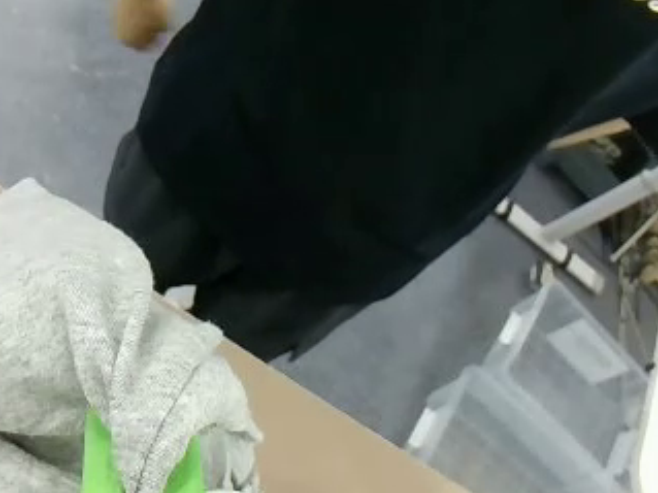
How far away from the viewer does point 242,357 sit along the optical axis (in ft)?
1.997

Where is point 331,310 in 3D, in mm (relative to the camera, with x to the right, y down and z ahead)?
(2, 65, 769)

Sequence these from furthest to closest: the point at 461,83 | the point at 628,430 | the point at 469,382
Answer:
the point at 628,430 → the point at 469,382 → the point at 461,83

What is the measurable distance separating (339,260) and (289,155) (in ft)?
0.379

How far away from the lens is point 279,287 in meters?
0.732

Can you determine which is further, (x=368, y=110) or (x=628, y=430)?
(x=628, y=430)

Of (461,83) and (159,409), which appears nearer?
(159,409)

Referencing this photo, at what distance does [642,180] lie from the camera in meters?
1.809

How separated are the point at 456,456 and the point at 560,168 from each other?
3.568 feet

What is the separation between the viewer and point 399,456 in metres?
0.640

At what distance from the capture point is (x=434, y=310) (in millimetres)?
1886

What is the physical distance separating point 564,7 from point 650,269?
2119 millimetres

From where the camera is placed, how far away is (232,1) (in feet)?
1.897

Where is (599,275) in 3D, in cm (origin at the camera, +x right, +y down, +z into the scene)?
(82.7, 8.4, 220.4)

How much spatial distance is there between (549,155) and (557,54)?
76.32 inches

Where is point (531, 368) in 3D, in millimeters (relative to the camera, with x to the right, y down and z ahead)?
(535, 318, 1921)

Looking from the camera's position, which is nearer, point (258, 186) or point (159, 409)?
point (159, 409)

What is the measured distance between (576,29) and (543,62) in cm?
3.3

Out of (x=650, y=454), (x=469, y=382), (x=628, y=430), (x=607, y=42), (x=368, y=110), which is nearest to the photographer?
(x=607, y=42)

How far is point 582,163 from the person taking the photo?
2283mm

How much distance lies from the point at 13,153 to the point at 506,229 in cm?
133.9

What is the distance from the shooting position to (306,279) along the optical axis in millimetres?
709

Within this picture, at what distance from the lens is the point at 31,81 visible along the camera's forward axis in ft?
5.172
